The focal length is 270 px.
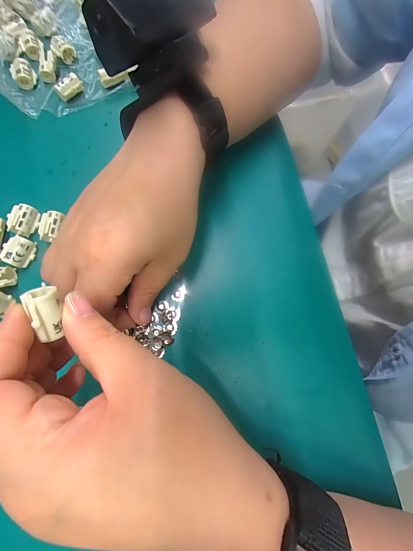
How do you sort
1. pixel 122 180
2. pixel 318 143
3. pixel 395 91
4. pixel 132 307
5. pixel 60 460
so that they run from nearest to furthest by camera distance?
pixel 60 460
pixel 122 180
pixel 132 307
pixel 395 91
pixel 318 143

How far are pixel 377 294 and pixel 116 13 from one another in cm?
25.8

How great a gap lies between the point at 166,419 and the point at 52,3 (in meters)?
0.381

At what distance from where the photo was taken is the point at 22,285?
202mm

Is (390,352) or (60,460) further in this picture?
(390,352)

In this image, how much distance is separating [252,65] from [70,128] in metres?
0.163

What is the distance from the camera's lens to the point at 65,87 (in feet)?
0.774

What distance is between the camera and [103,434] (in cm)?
8.8

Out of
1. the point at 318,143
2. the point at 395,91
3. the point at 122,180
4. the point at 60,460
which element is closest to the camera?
the point at 60,460

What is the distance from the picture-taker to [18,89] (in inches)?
9.71

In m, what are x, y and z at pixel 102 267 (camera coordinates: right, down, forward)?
(-0.055, -0.004, 0.142)

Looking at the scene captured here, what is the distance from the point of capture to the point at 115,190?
0.150 metres

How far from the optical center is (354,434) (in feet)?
0.664

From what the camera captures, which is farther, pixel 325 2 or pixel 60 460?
pixel 325 2

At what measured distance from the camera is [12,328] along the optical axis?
0.105 m

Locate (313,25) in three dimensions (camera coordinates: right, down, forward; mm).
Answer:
(85, -200, 213)

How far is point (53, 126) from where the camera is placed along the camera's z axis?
23.9 cm

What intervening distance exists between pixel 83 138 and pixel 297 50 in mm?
192

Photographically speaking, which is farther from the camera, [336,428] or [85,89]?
[85,89]

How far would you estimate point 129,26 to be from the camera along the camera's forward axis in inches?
4.66

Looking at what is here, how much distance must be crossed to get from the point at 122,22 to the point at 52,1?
239 mm

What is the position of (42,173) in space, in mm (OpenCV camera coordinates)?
(-140, -87, 228)

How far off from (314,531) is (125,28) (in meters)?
0.219
